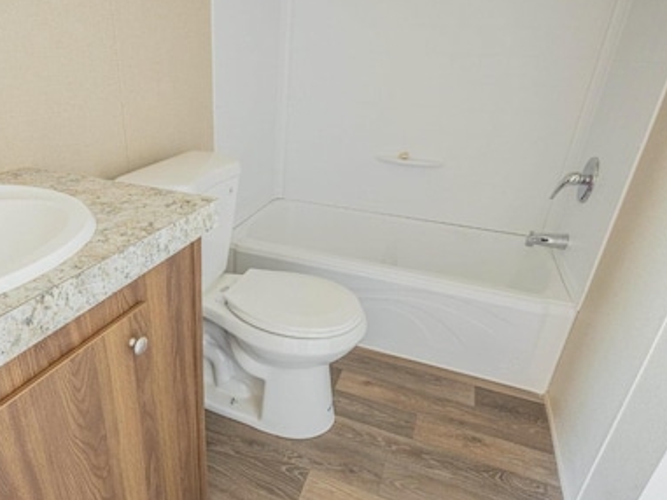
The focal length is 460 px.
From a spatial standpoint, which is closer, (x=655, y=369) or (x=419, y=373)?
(x=655, y=369)

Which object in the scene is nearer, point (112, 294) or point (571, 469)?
point (112, 294)

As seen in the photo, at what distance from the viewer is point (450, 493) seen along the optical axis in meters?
1.39

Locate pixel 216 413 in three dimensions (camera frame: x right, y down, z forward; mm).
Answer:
(-422, 577, 1539)

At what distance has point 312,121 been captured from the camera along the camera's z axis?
2376mm

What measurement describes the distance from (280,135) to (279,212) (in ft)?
1.33

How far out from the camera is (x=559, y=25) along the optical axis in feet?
6.65

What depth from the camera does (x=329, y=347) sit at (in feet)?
4.34

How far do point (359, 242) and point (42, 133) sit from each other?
1733 mm

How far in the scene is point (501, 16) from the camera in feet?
6.77

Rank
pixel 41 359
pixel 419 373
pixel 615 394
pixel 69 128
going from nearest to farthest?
pixel 41 359, pixel 69 128, pixel 615 394, pixel 419 373

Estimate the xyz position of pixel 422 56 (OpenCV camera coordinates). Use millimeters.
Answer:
(368, -860, 2173)

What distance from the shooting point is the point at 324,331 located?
52.0 inches

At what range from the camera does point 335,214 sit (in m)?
2.51

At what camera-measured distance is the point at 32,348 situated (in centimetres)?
48

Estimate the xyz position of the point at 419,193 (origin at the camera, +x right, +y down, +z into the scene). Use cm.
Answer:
(39, -28, 239)

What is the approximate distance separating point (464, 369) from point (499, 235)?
2.42ft

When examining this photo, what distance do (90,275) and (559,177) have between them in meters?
2.15

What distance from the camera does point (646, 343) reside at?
118 centimetres

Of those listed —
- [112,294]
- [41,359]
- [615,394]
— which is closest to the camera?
[41,359]

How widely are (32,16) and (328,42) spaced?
5.02 feet

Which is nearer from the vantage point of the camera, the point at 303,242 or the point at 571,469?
the point at 571,469

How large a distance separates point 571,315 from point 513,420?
0.42m
